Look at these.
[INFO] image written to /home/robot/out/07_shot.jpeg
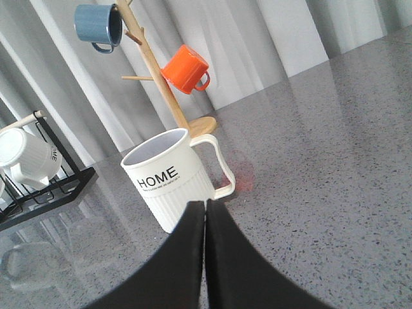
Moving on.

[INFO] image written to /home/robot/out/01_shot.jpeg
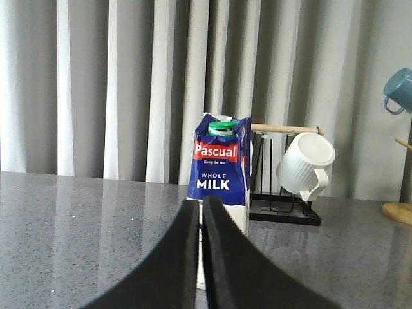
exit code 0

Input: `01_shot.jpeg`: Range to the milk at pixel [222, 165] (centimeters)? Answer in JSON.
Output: {"value_cm": 35.2}
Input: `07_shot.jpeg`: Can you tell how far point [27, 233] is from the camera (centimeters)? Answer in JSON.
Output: {"value_cm": 55.2}
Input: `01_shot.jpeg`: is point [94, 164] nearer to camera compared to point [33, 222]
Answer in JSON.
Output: {"value": false}
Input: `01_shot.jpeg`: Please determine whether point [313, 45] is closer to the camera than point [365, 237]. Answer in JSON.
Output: {"value": false}
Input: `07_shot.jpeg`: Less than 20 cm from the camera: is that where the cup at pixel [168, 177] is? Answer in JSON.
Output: {"value": false}
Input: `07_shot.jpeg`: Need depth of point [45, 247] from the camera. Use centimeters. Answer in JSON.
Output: {"value_cm": 47.4}
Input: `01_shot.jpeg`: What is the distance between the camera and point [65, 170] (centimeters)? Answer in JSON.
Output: {"value_cm": 80.0}
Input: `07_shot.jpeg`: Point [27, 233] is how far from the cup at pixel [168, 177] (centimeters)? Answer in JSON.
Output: {"value_cm": 37.2}
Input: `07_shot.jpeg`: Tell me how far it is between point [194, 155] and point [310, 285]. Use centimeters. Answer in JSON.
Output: {"value_cm": 17.1}
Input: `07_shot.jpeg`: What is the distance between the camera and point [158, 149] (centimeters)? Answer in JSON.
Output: {"value_cm": 39.0}
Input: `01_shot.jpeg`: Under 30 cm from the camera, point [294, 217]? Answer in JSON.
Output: {"value": false}
